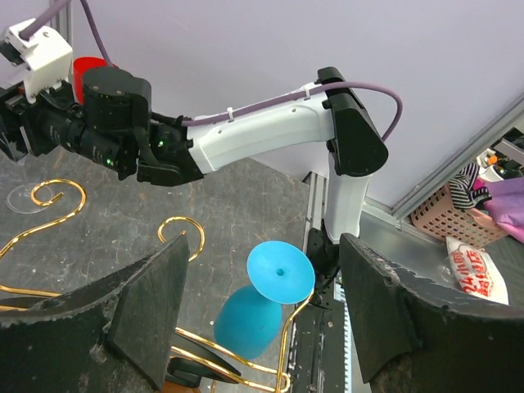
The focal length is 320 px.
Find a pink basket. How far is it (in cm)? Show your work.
Position in the image: (435, 217)
Endpoints: (425, 201), (484, 245)
Apparent span = √((484 - 425)² + (245 - 201)²) = 74 px
Real span ≈ 22.5 cm
Distance = focal length × real span / apparent span = 320 × 22.5 / 74 = 97.3 cm
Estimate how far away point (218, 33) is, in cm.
72.1
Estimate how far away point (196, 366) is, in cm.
26.9
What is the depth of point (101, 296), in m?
0.079
